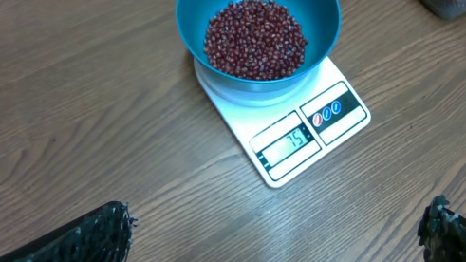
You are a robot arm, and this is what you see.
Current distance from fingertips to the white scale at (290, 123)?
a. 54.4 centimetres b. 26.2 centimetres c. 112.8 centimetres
b
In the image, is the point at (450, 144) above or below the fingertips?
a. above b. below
a
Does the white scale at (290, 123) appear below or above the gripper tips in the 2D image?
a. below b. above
b
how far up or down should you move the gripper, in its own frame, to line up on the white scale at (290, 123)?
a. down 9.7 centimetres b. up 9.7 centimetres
a
